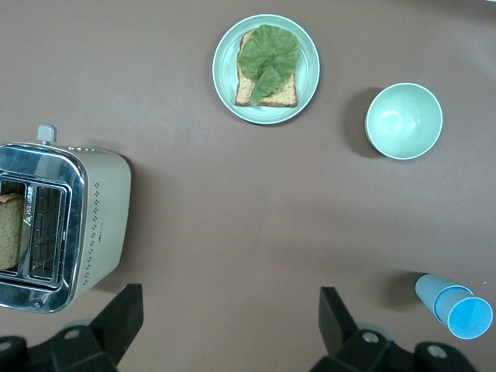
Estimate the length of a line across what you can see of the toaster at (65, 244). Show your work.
True size ≈ 24.0 cm
Edge pixels: (65, 147), (65, 307)
Apparent size = 307 - 147 = 160 px
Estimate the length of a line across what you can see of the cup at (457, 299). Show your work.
True size ≈ 7.6 cm
Edge pixels: (438, 319), (468, 288)
Apparent size = √((468 - 438)² + (319 - 288)²) = 43 px
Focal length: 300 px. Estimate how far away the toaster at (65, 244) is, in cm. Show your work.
Depth = focal length · true size / apparent size = 300 · 24.0 / 160 = 45.0 cm
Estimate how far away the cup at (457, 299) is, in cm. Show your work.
Depth = focal length · true size / apparent size = 300 · 7.6 / 43 = 53.0 cm
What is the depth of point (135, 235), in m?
0.615
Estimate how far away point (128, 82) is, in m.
0.586
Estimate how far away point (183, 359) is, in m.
0.639
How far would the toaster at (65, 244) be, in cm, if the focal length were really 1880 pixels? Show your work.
Depth = focal length · true size / apparent size = 1880 · 24.0 / 160 = 282.0 cm
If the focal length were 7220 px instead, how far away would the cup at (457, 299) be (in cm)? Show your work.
Depth = focal length · true size / apparent size = 7220 · 7.6 / 43 = 1276.1 cm
